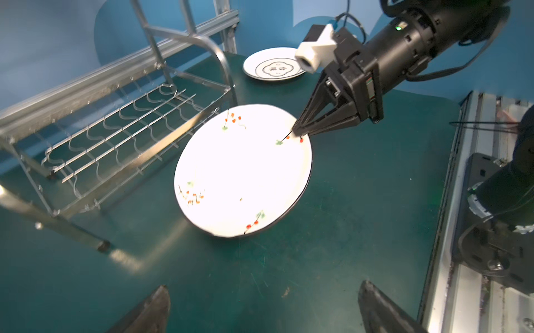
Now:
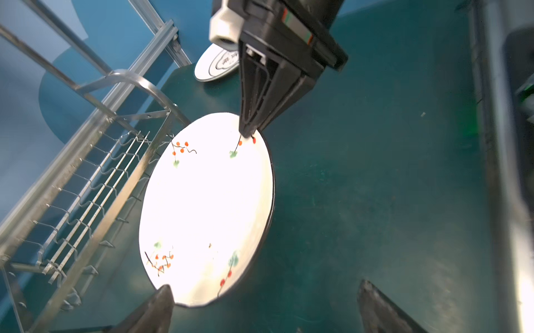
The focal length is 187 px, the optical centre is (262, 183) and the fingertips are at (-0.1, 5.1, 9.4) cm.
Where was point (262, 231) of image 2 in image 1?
[289, 206]
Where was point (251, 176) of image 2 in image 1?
[293, 166]
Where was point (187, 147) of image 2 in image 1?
[239, 121]
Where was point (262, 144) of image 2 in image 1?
[308, 145]
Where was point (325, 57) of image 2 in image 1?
[371, 111]
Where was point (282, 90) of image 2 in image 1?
[339, 118]
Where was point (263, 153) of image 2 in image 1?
[307, 152]
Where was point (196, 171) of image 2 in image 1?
[242, 142]
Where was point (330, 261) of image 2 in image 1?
[322, 250]
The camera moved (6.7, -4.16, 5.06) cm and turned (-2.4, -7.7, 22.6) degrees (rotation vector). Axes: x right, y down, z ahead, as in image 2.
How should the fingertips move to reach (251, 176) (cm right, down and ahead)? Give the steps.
Match in image 1: (293, 166)
Lens distortion: small
Without the rotation = (293, 166) rotated by (2.4, 7.7, -22.6) degrees = (308, 142)
Parallax in x = 308 - 251 = 57 px
Pixels from centre = 308 - 262 = 46 px
Depth = (focal length * move right - pixels from centre * move ahead) / parallax = (187 * 6.7 - 46 * 5.06) / 57 = (1252.9 - 232.76) / 57 = 1020.14 / 57 = 17.9 cm
Right of the camera = (x - centre x) * depth / focal length = (251 - 262) * 17.9 / 187 = -1.1 cm
Down from the camera = (y - centre y) * depth / focal length = (176 - 183) * 17.9 / 187 = -0.7 cm
From the fingertips = (right, down, depth) - fingertips = (-1.1, -0.7, 17.9) - (-0.1, 5.1, 9.4) = (-1.0, -5.8, 8.5) cm
Between the fingers? no
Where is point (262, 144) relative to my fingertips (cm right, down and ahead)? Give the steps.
Match in image 1: (308, 145)
Lens distortion: small
Without the rotation = (308, 145) rotated by (2.4, 7.7, -22.6) degrees = (315, 115)
Parallax in x = 315 - 262 = 53 px
Pixels from centre = 315 - 262 = 53 px
Depth = (focal length * move right - pixels from centre * move ahead) / parallax = (187 * 6.7 - 53 * 5.06) / 53 = (1252.9 - 268.18) / 53 = 984.72 / 53 = 18.6 cm
Right of the camera ~ -0.1 cm
Down from the camera ~ -3.6 cm
From the fingertips = (right, down, depth) - fingertips = (-0.1, -3.6, 18.6) - (-0.1, 5.1, 9.4) = (0.0, -8.7, 9.2) cm
Between the fingers? no
